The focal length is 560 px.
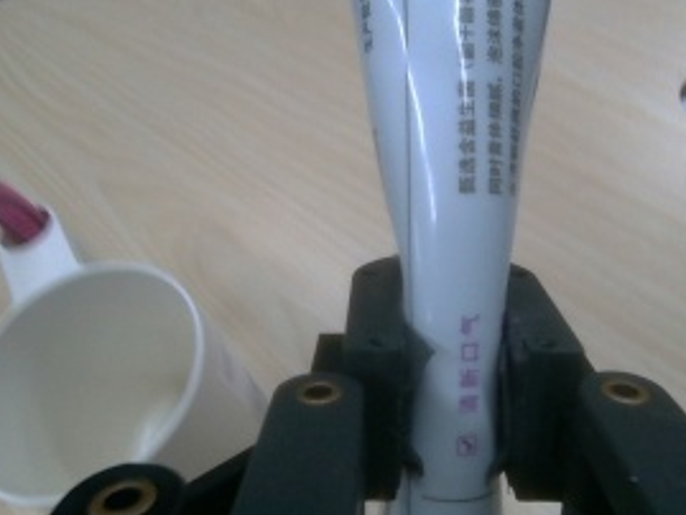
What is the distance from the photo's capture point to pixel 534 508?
0.213 m

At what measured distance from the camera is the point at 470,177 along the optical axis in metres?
0.077

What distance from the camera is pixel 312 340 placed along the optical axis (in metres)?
0.273

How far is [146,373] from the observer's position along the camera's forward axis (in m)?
0.242

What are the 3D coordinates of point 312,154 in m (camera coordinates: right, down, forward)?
(-0.018, -0.063, 0.340)

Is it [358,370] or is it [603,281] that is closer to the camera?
[358,370]

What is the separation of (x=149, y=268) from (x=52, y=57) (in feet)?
1.117

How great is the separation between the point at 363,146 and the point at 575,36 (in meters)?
0.162

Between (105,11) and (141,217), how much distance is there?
0.235 meters

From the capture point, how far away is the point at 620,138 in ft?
0.996

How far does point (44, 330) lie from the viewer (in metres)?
0.196

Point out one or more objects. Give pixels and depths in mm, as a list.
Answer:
- tube (455, 174): 77 mm

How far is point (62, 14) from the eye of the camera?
0.480 meters

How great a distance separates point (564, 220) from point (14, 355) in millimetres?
247

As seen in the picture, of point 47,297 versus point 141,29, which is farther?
point 141,29

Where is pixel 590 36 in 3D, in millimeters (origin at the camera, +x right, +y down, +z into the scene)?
(163, -145, 353)

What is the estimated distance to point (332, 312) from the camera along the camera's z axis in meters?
0.278

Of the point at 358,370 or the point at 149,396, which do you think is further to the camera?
the point at 149,396
